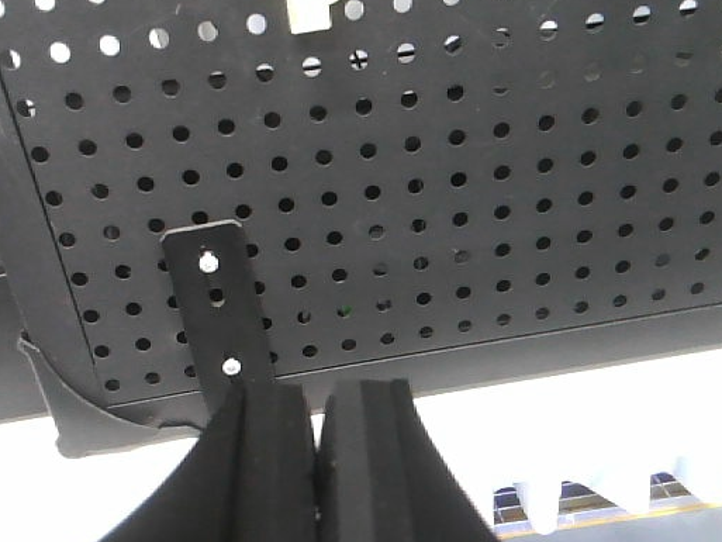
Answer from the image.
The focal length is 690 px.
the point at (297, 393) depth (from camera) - 0.108 meters
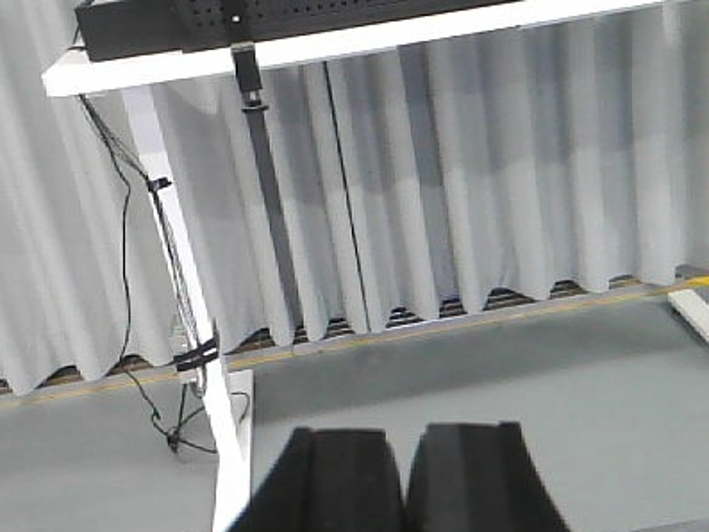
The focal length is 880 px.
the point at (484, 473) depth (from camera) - 0.106 meters
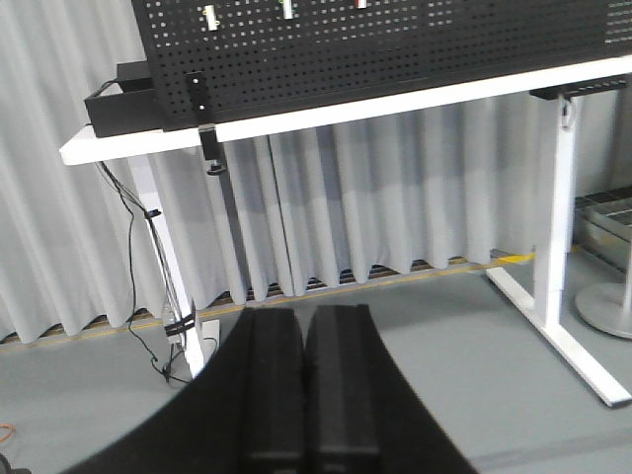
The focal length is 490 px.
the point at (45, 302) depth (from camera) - 1.756 meters
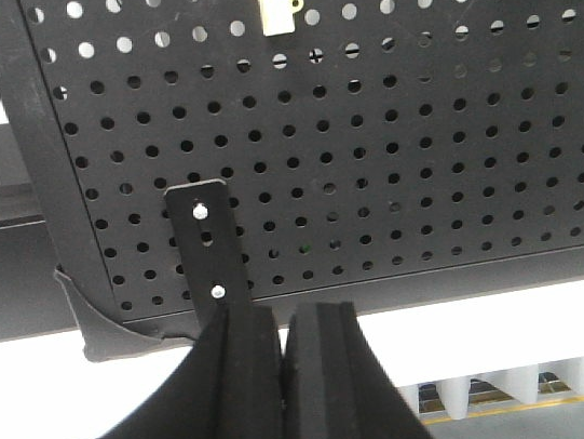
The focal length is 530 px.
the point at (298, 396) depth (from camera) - 0.081 meters
